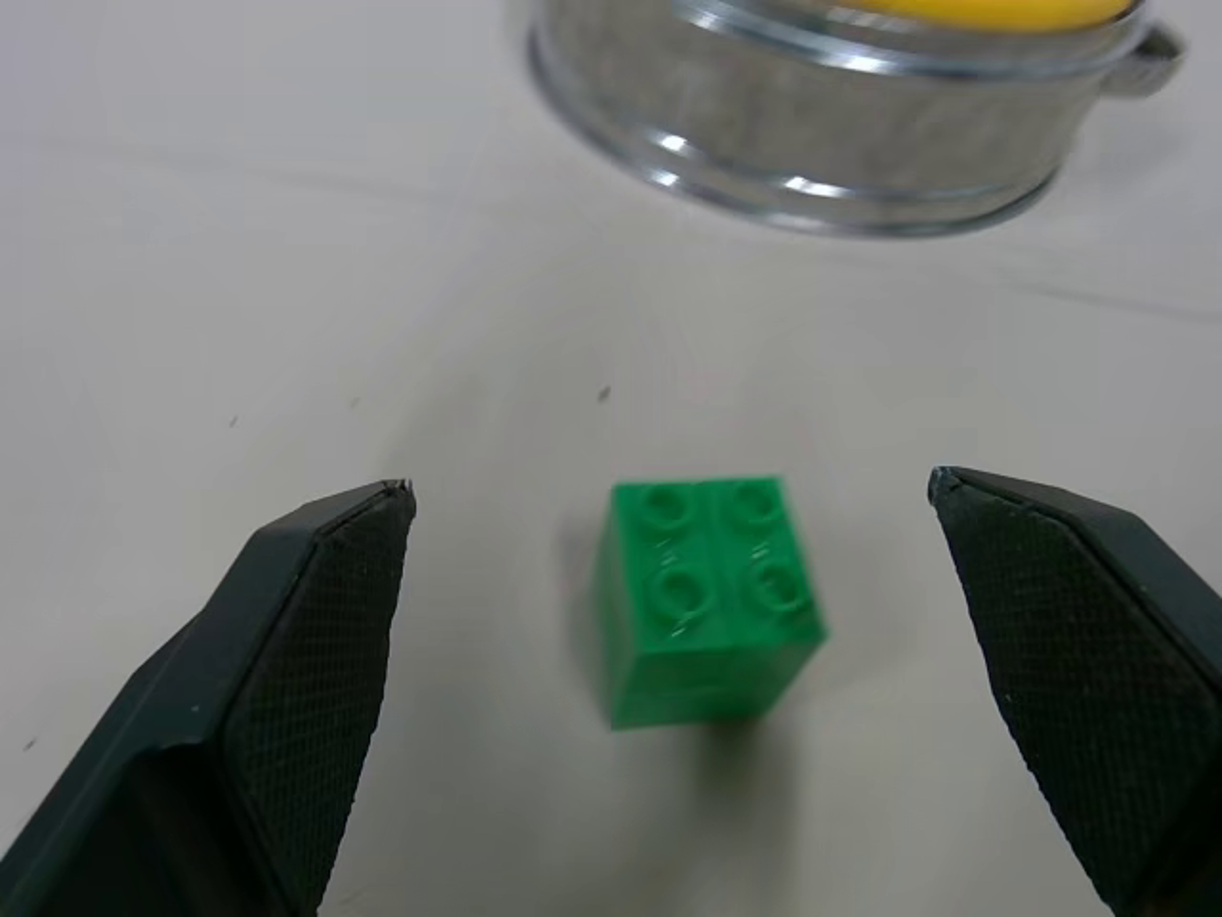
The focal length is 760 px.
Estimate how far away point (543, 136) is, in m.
0.26
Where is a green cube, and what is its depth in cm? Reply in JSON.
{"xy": [715, 597], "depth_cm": 11.6}
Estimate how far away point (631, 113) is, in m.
0.25
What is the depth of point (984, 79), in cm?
21.3
